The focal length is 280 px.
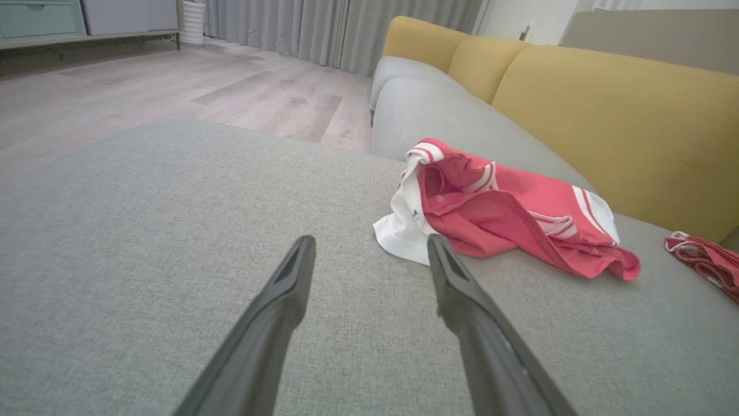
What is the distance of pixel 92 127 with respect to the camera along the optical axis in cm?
107.5

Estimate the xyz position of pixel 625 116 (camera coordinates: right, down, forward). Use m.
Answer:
(0.699, -0.250, 0.754)

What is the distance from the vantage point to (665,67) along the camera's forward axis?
72.2 cm

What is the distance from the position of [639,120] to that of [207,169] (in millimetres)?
981

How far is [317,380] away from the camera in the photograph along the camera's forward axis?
6.38 inches

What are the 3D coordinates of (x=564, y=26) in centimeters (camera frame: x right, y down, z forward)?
(112.8, -105.0, 162.3)

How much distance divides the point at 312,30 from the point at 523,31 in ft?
7.594

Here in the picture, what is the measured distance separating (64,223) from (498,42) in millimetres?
2160

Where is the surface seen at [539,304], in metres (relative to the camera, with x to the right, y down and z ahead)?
(0.150, 0.086, 0.243)

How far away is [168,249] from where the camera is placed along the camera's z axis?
0.696 feet

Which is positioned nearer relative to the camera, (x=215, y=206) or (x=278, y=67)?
(x=215, y=206)

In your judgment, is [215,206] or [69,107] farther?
[69,107]

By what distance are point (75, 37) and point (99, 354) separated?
229.1 centimetres

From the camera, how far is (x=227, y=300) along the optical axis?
0.189 metres

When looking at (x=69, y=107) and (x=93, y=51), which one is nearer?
(x=69, y=107)

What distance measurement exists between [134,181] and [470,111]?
994 millimetres

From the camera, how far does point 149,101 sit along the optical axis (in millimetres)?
1397

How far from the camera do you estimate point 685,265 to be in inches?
15.10

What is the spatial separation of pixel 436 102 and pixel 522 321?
2.990ft

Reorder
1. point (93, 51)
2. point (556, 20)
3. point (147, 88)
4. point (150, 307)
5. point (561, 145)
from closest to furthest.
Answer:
point (150, 307), point (561, 145), point (147, 88), point (556, 20), point (93, 51)

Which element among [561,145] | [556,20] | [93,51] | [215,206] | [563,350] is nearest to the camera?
[563,350]

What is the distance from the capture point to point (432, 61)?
2.628 meters

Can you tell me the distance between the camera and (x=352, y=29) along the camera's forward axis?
10.878 feet
